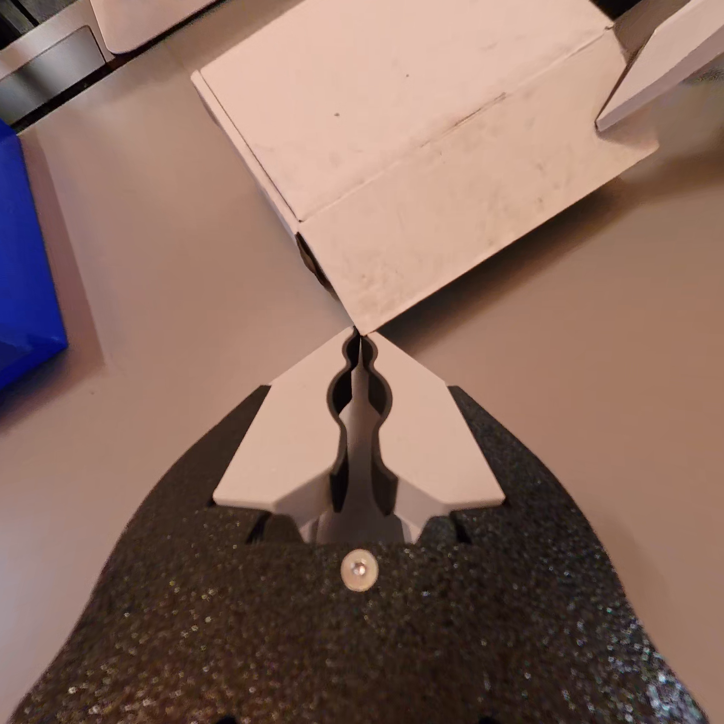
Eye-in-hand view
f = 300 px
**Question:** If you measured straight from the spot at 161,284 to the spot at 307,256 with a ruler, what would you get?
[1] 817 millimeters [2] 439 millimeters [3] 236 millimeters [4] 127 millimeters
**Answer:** [4]

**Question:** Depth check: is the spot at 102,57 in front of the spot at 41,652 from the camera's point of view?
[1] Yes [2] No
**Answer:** [2]

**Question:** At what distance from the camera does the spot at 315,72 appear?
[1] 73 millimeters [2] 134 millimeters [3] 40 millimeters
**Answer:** [2]

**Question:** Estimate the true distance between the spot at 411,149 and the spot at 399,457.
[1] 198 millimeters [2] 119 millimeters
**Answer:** [2]

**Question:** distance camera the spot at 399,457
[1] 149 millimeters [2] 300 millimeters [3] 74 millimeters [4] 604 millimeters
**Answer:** [3]

